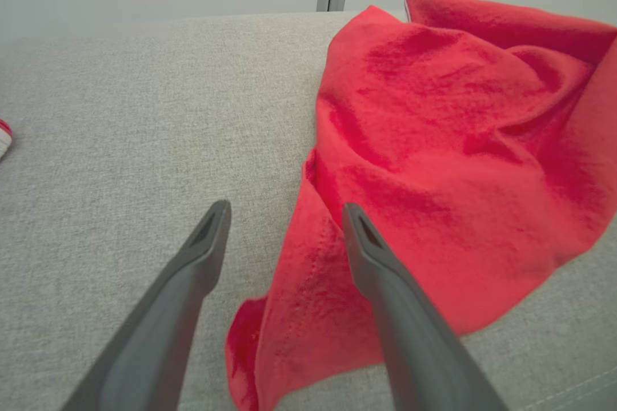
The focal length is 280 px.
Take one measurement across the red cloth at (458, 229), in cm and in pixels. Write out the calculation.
Physical span ≈ 15.2 cm
Edges: (302, 174), (560, 265)
Span in the image = sqrt((560 - 302)^2 + (265 - 174)^2) = 274 px
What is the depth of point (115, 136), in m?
0.188
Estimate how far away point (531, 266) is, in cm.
14.2
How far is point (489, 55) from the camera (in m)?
0.184
